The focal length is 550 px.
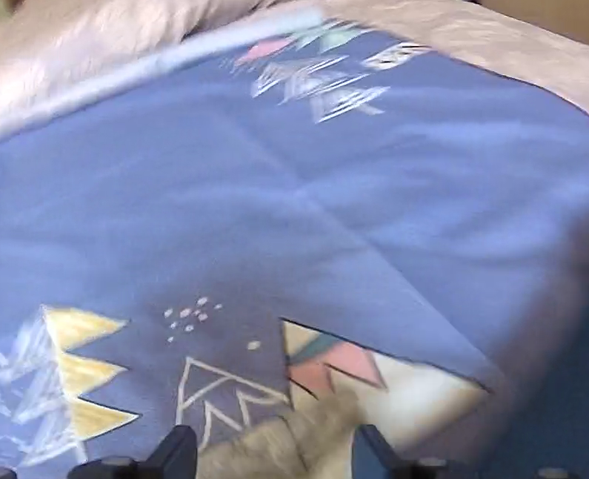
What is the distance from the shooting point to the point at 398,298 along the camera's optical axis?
278 mm

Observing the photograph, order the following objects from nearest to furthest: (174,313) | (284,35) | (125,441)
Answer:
1. (125,441)
2. (174,313)
3. (284,35)

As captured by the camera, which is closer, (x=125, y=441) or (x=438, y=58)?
(x=125, y=441)

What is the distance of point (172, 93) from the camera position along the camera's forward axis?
60.6 cm

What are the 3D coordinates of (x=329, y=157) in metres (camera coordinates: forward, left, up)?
(0.405, -0.026, 0.061)

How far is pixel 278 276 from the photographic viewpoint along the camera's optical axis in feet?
1.04

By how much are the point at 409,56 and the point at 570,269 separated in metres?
0.33

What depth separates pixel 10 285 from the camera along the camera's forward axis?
1.264ft

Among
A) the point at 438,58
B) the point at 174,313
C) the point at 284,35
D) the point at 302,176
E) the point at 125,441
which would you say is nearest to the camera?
the point at 125,441

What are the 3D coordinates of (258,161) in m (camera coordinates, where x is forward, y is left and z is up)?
(0.431, 0.027, 0.062)

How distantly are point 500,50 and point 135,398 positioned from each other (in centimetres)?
45.6

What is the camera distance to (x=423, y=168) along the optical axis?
36.4cm

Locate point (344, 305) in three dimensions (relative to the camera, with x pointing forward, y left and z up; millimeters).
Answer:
(284, -26, -34)

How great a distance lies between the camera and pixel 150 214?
0.41m

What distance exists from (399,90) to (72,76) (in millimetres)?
453

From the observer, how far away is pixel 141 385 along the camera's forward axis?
10.85 inches

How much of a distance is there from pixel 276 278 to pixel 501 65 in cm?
31.3

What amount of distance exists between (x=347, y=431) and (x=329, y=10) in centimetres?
62.6

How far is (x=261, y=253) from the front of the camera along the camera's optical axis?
33.8cm

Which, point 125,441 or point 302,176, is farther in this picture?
point 302,176

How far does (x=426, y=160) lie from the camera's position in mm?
371

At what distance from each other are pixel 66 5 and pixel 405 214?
77.0cm

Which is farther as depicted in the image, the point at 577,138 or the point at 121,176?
the point at 121,176
